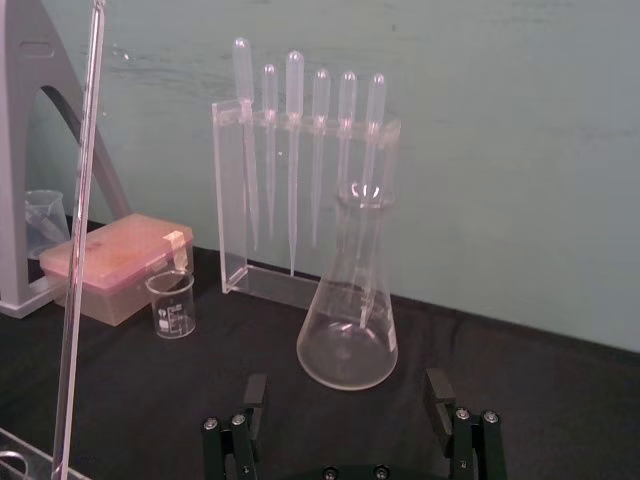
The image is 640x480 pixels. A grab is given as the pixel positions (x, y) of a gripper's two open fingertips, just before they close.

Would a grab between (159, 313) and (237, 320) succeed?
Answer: No

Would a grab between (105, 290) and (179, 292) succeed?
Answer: No

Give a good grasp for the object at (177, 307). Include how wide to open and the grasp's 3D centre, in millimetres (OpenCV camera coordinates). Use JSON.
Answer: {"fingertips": [[138, 315], [208, 302]], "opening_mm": 60, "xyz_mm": [-136, 56, 357]}

